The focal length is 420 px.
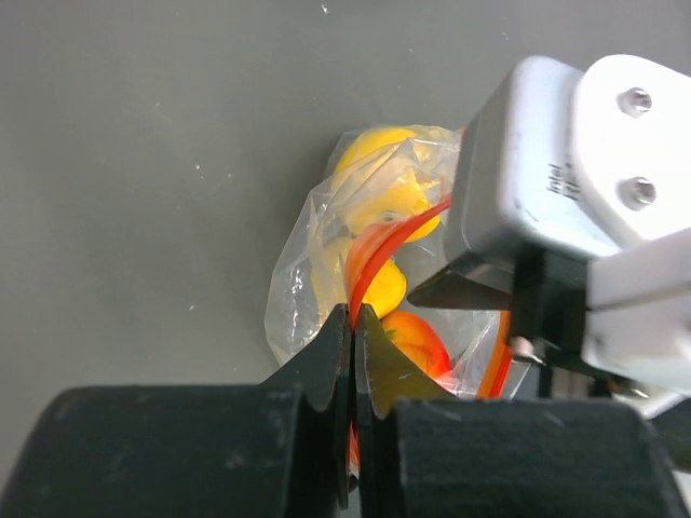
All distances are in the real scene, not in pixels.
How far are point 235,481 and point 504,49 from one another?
44.7cm

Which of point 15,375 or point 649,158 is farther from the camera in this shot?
point 15,375

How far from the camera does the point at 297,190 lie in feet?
1.01

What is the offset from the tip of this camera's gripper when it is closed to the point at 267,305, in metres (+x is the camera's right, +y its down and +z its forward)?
(-0.060, 0.013, 0.148)

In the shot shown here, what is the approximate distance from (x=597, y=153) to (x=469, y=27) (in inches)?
14.37

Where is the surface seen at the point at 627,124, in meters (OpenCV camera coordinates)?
(0.048, -0.023, 0.072)

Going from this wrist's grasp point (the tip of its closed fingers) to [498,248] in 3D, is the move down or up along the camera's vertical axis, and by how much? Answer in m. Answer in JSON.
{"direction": "up", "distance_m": 0.021}

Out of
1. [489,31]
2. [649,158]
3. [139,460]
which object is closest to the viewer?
[139,460]

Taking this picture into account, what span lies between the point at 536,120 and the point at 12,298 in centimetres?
28.1

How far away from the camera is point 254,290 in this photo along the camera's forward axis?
0.29m

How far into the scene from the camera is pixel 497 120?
0.08 meters

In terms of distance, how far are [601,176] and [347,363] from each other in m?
0.06

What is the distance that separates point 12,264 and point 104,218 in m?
0.05

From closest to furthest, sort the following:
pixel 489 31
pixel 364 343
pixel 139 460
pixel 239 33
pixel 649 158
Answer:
pixel 139 460, pixel 649 158, pixel 364 343, pixel 239 33, pixel 489 31

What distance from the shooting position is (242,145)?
291 millimetres

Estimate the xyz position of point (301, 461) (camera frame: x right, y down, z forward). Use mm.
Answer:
(-5, 20, 42)

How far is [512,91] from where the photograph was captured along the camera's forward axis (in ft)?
0.26

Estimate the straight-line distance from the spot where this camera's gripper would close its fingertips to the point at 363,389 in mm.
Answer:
70

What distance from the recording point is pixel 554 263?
0.07 m

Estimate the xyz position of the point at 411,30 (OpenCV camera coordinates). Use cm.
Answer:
(5.1, -19.1, 34.9)

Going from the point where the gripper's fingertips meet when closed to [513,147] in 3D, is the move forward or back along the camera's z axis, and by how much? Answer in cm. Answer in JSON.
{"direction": "back", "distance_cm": 7.5}

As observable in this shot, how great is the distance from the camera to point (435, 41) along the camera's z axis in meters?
0.36

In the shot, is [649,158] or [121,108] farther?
[121,108]

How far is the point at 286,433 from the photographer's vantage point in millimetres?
34

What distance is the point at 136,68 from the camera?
26.3 cm

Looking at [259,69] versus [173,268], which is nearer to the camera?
[173,268]

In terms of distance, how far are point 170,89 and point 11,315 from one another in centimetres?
16.5
